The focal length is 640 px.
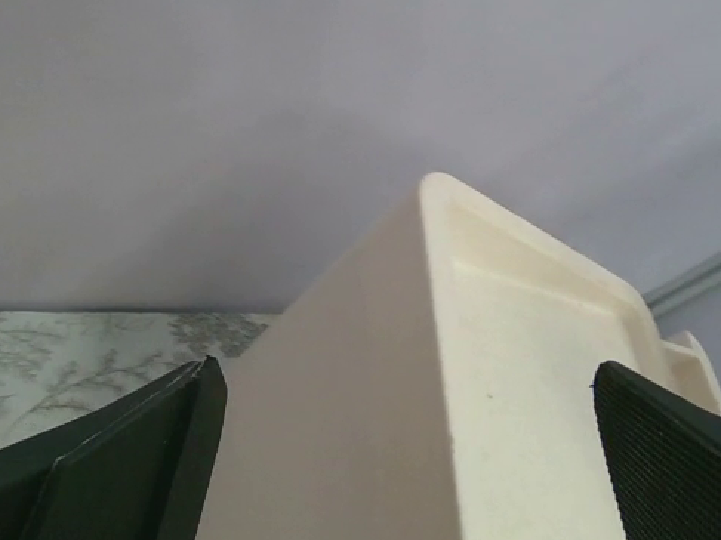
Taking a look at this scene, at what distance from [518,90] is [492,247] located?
0.12 meters

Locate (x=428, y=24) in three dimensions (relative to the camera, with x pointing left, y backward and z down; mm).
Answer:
(-32, -299, -115)

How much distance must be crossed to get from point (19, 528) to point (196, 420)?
5.6cm

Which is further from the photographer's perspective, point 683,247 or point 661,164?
point 683,247

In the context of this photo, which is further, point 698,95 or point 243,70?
point 698,95

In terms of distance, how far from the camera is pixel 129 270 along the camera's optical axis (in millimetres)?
426

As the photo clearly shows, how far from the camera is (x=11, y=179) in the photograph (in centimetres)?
32.0

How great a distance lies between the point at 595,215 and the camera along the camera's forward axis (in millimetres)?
554

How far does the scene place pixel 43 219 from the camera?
1.165 feet

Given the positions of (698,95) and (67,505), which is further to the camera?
(698,95)

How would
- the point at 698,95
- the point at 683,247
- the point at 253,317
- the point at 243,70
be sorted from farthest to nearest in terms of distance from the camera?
the point at 683,247 → the point at 253,317 → the point at 698,95 → the point at 243,70

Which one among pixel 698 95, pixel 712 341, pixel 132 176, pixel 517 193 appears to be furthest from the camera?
pixel 712 341

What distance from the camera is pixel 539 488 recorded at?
0.26 meters

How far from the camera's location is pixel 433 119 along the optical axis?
0.36m

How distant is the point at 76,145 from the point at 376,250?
15.4cm

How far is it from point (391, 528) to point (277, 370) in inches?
5.06

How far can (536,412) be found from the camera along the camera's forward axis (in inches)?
11.04

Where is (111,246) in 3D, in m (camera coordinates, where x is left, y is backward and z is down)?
(0.148, -0.395, -0.014)

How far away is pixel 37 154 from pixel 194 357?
0.21 m

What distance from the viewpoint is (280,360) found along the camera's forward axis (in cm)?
32.7

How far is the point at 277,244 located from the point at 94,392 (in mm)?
154

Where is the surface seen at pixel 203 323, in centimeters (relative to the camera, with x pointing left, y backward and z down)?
(11.8, -49.7, 4.1)

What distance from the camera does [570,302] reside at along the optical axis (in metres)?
0.34
